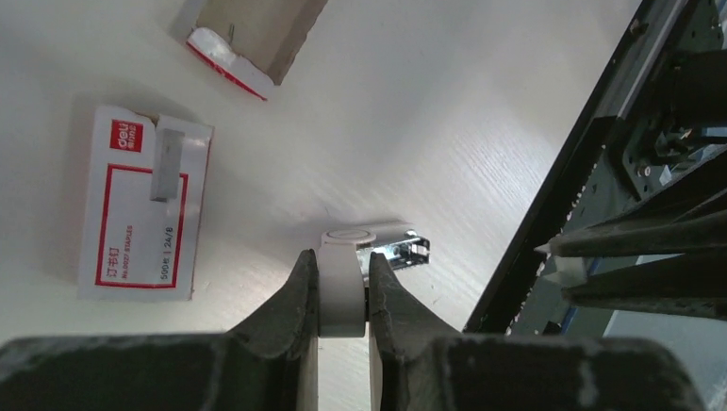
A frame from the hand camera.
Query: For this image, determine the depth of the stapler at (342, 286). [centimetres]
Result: Close to 12.1cm.
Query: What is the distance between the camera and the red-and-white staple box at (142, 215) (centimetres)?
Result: Close to 14.0cm.
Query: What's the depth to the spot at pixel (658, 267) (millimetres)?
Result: Approximately 133mm.
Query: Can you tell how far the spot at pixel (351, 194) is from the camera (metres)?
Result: It's about 0.206m away.
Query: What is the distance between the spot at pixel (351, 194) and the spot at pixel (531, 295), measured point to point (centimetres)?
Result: approx 17.3cm
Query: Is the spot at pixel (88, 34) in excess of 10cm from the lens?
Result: yes
